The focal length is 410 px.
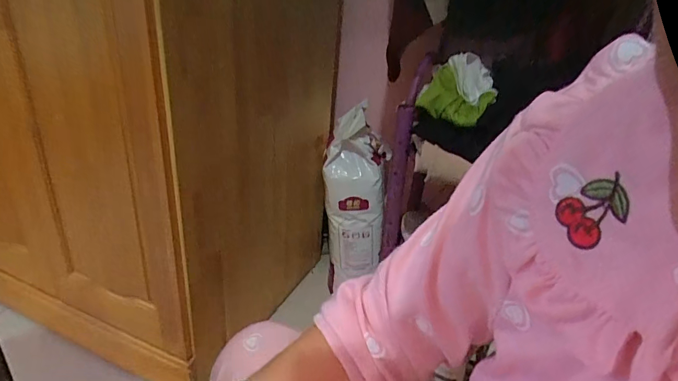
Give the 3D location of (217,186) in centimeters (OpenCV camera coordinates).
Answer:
(-31.0, -1.1, 105.8)

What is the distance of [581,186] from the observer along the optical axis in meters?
0.213

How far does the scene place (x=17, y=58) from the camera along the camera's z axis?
0.722m

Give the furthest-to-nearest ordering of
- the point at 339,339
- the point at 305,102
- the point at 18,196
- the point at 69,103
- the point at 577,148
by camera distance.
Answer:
the point at 305,102
the point at 18,196
the point at 69,103
the point at 339,339
the point at 577,148

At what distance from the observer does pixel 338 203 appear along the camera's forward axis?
42.14 inches

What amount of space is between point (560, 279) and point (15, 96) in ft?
3.088

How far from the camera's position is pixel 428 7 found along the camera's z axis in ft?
2.322

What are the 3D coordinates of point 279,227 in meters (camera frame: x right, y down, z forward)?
(-0.184, 0.114, 1.286)

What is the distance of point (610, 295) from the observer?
0.193 metres

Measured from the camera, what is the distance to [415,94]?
748 millimetres

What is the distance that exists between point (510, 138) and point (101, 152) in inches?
28.60

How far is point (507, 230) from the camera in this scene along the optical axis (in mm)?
242

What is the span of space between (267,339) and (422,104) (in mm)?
479

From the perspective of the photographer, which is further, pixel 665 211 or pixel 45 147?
pixel 45 147

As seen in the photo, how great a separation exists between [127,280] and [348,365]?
0.676 meters

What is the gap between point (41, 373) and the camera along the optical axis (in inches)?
33.39

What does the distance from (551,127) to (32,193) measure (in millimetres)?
1026

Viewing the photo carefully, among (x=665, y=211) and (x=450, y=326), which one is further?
(x=450, y=326)

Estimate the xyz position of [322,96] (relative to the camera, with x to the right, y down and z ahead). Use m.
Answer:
(-0.048, -0.265, 1.169)

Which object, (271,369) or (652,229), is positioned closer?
(652,229)

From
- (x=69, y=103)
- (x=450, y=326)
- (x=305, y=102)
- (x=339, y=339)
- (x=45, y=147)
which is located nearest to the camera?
(x=450, y=326)

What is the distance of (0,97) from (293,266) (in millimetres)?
914

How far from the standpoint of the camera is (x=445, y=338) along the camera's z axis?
0.309 meters
